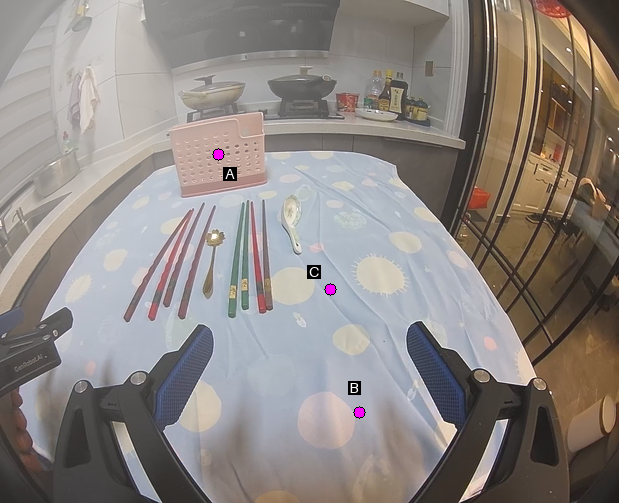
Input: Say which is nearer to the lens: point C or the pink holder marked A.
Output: That's point C.
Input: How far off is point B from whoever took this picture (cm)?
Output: Depth: 16.0 cm.
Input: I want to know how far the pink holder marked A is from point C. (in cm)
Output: About 33.5 cm.
